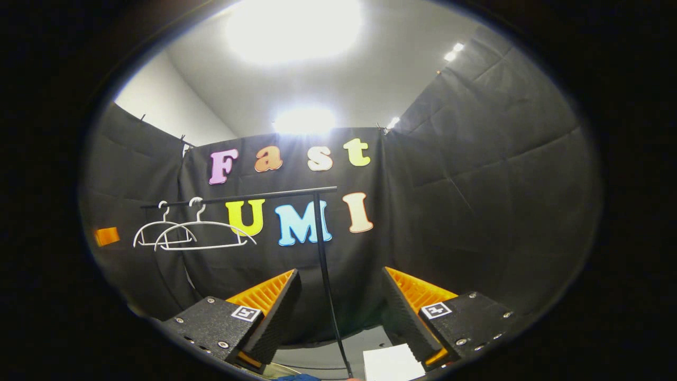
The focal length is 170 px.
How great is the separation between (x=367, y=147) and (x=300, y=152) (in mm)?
528

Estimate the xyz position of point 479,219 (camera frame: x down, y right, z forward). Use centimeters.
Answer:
(10.7, 53.5, 47.5)

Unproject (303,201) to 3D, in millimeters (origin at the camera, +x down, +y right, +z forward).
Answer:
(57, -246, 1150)

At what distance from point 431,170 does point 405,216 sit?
16.22 inches

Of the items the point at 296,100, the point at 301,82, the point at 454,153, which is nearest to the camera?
the point at 454,153

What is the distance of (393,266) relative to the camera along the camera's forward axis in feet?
3.630

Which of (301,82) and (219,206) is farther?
(301,82)

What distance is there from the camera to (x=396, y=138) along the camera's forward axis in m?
1.118

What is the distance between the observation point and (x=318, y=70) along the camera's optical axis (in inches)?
64.57

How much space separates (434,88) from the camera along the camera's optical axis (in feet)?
1.954

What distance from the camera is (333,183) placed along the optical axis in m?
1.191

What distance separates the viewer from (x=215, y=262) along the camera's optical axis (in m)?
0.913

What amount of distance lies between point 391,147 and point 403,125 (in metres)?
0.249

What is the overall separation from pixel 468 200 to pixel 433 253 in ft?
1.290

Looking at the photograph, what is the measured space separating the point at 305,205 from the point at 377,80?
2.223 meters

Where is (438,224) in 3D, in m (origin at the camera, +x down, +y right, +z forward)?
(0.170, 0.495, 0.731)

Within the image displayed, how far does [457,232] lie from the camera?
0.599 meters

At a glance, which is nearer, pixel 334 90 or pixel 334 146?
pixel 334 146

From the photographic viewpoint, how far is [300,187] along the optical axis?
3.865 ft

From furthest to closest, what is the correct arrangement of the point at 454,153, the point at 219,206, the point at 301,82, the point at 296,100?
the point at 296,100 → the point at 301,82 → the point at 219,206 → the point at 454,153

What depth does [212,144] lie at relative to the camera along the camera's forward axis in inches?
46.44

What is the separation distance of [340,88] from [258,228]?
2368 millimetres

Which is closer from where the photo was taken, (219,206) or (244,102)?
(219,206)
